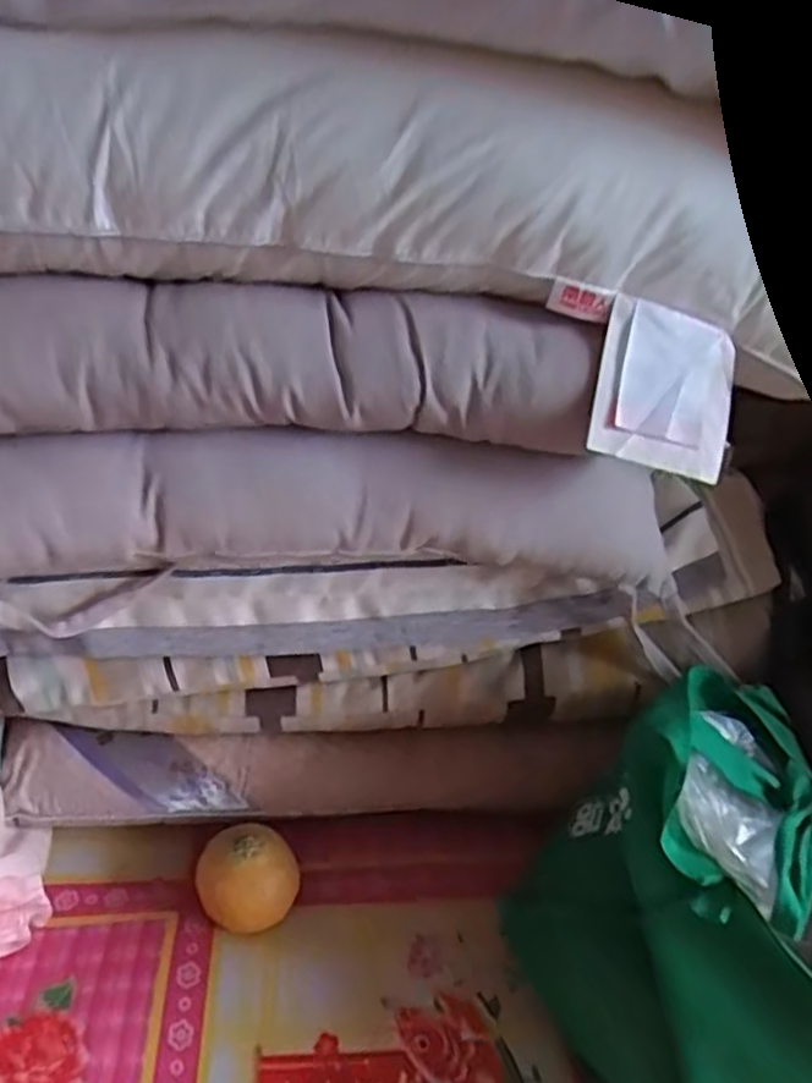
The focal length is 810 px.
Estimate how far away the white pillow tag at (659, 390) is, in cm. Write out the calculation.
Edges: (682, 312), (650, 469)
Real size ~ 8.4 cm
Size in pixels = sqrt((682 - 650)**2 + (469 - 312)**2) = 160 px
Distance = focal length * real size / size in pixels = 810 * 8.4 / 160 = 42.5 cm
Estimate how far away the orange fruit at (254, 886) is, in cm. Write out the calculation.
Edges: (247, 823), (247, 935)
Real size ~ 7.5 cm
Size in pixels = 935 - 823 = 112 px
Distance = focal length * real size / size in pixels = 810 * 7.5 / 112 = 54.2 cm
